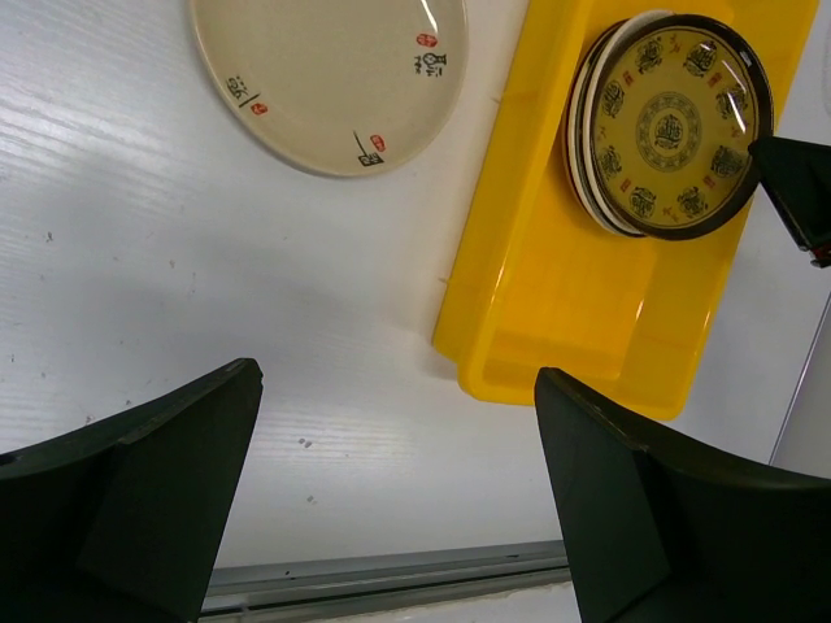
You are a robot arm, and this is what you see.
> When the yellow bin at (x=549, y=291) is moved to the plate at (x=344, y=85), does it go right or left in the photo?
left
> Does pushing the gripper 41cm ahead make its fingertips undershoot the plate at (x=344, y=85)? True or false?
false
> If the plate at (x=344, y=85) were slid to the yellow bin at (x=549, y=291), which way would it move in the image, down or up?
down
